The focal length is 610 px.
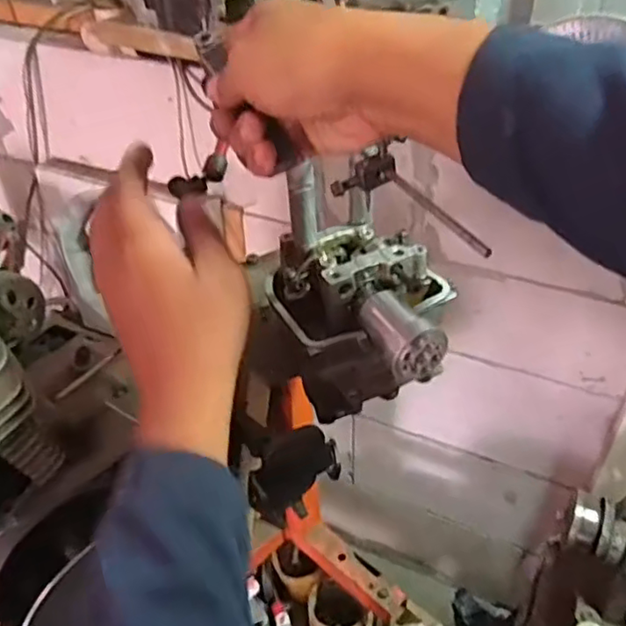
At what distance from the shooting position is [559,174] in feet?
0.84

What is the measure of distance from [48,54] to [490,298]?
75.1cm

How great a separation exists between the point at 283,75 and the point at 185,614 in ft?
0.87

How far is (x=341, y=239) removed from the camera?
1.510 ft

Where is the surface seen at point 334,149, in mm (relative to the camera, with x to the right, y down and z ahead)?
(13, -91, 343)

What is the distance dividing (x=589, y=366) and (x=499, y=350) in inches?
4.74

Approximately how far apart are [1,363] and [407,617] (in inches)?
28.21

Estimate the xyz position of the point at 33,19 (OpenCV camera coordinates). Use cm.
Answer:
(-45.3, -47.8, 103.2)

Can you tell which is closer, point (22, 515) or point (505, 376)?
point (22, 515)

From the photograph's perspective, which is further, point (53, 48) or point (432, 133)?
point (53, 48)

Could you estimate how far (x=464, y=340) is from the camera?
2.842ft

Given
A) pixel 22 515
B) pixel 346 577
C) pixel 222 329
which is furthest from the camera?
pixel 346 577

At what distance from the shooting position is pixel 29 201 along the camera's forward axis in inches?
44.44

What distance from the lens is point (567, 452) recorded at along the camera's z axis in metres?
0.89

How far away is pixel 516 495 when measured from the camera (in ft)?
3.30

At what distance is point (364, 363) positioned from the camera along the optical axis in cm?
43.4

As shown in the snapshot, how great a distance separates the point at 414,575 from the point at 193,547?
115.3 cm

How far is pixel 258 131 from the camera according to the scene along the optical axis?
0.34m

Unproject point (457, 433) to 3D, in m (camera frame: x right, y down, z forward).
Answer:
(0.236, 0.196, 0.977)

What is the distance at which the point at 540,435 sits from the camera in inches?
35.56

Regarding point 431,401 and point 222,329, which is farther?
point 431,401

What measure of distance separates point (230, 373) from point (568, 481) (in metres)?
0.75

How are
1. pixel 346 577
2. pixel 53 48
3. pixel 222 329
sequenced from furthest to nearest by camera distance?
pixel 53 48 > pixel 346 577 > pixel 222 329
